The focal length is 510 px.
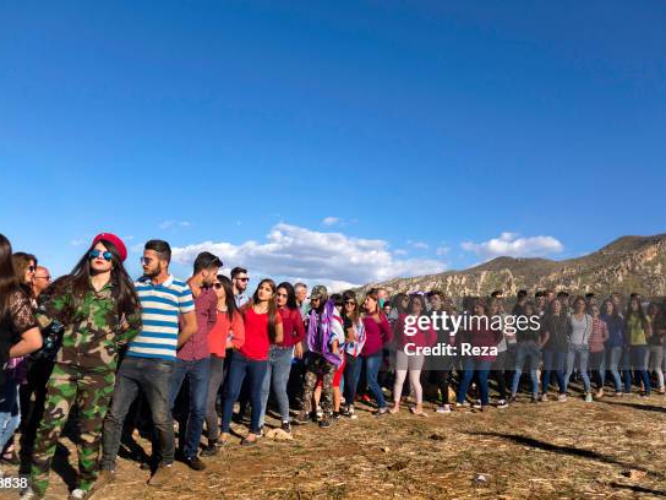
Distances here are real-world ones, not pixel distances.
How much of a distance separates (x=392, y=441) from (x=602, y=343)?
835cm

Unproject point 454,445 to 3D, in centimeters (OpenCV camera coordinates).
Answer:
(199, 320, 834)

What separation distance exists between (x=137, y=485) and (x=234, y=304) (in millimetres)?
2729

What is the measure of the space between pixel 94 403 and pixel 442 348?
951cm

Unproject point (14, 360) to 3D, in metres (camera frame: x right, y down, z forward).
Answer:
(-3.81, 1.32, 5.98)

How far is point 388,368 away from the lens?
43.6ft

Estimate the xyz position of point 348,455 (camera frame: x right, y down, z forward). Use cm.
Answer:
(23, 306, 757)

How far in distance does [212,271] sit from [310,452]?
319 centimetres

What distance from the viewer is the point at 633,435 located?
9395 mm

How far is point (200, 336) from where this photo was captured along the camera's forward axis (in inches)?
256

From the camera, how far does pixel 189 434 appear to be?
21.7ft

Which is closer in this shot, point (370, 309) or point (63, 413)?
point (63, 413)

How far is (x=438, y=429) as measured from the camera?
962 centimetres

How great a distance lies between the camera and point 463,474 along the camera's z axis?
670cm

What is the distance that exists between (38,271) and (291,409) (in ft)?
21.2

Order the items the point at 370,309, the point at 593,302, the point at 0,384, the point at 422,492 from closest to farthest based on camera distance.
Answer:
the point at 0,384 < the point at 422,492 < the point at 370,309 < the point at 593,302

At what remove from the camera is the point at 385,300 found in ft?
44.6

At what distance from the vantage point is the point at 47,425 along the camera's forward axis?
4.83m

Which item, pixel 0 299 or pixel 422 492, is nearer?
pixel 0 299

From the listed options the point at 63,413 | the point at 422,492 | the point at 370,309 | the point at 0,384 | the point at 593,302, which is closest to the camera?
the point at 0,384

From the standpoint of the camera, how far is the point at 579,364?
1361 centimetres

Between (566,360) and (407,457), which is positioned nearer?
(407,457)

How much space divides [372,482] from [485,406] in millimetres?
6423
